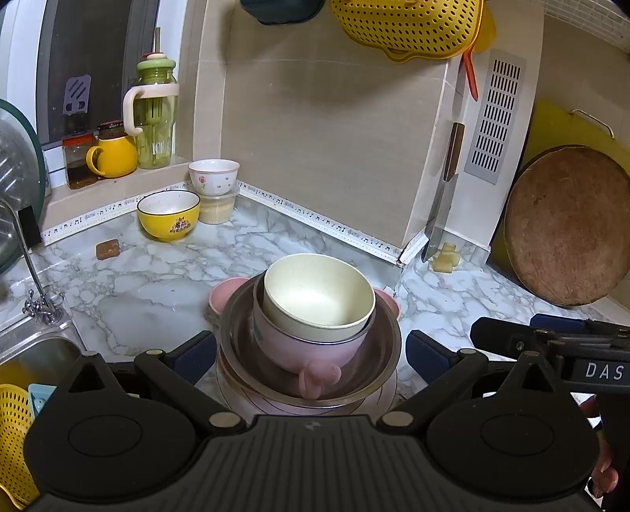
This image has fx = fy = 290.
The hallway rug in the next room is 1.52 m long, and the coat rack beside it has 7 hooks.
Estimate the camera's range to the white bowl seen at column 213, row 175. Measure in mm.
557 millimeters
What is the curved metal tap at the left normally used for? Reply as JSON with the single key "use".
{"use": "running water into the sink"}
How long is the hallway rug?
1.52 m
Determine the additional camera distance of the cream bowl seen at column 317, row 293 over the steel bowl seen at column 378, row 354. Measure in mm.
50 millimeters
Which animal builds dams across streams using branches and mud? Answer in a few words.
The beaver
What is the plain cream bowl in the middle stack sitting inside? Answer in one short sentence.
The cream bowl is sitting inside a pink bowl.
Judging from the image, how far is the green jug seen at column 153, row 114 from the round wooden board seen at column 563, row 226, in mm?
923 millimeters
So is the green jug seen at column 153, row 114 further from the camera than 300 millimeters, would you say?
Yes
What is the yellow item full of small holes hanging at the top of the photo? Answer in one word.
Colander
